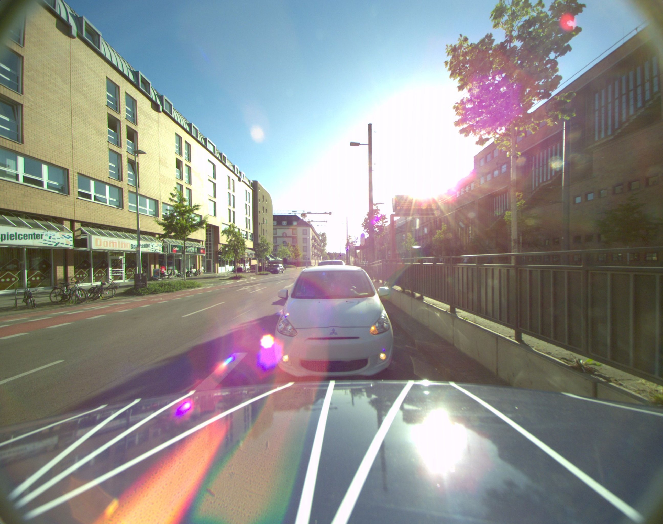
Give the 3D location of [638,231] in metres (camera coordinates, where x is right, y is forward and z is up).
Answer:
(24.55, 18.72, 2.66)

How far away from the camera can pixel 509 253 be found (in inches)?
1410

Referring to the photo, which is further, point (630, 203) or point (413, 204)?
point (630, 203)

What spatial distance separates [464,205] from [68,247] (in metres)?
56.9

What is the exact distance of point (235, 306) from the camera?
9556mm

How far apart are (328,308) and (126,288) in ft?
67.1

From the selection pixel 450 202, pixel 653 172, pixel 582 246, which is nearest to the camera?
pixel 653 172

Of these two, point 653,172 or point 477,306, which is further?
point 653,172

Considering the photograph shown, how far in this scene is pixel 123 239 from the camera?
61.6ft

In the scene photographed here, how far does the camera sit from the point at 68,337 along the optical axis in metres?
5.92

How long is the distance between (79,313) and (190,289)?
7923 mm

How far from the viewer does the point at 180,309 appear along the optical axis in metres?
9.24

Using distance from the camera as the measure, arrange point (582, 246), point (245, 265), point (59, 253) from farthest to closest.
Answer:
point (245, 265) → point (582, 246) → point (59, 253)

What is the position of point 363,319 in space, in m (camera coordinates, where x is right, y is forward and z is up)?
(0.43, 3.22, -0.76)

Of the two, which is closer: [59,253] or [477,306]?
[477,306]

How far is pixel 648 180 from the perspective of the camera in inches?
810

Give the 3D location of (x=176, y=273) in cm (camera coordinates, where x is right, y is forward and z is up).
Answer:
(-1751, 2608, -104)

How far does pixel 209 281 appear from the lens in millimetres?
23878

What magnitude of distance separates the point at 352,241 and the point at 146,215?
2560 centimetres

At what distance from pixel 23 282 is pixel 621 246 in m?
46.2

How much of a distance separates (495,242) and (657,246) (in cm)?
2537

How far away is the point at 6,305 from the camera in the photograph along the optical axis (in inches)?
429

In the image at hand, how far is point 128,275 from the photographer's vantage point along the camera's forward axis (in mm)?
20781
